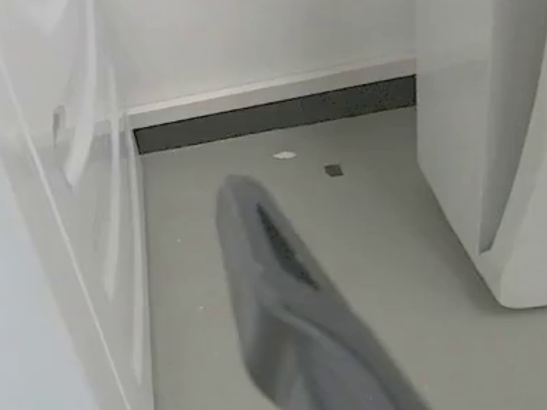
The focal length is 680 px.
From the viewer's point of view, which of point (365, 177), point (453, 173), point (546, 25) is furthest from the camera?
point (365, 177)

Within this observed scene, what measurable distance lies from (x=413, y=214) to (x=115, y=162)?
31.8 centimetres

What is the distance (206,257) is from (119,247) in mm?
200

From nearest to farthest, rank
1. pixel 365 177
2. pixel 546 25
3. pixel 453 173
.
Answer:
pixel 546 25 → pixel 453 173 → pixel 365 177

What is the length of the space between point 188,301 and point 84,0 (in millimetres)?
316

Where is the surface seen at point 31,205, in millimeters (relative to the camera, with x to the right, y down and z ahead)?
(-111, 1, 302)

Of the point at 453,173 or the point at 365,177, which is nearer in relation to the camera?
the point at 453,173

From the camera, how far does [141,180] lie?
2.698 feet

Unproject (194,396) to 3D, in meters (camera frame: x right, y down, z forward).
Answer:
(-0.071, 0.169, 0.615)

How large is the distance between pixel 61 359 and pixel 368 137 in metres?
0.588

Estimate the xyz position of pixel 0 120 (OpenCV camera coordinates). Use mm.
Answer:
(-116, -36, 277)

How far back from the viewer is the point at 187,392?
2.036 feet

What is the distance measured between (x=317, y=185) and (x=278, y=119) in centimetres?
12.0

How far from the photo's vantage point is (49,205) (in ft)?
1.083

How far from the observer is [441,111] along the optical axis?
660 millimetres

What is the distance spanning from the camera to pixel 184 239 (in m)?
0.770

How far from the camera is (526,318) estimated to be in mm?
663

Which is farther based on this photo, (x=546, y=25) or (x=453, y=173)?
(x=453, y=173)

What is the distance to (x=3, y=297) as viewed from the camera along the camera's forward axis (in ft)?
1.031

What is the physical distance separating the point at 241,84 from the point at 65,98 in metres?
0.435

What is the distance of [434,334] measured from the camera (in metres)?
0.655

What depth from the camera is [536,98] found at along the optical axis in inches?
21.53
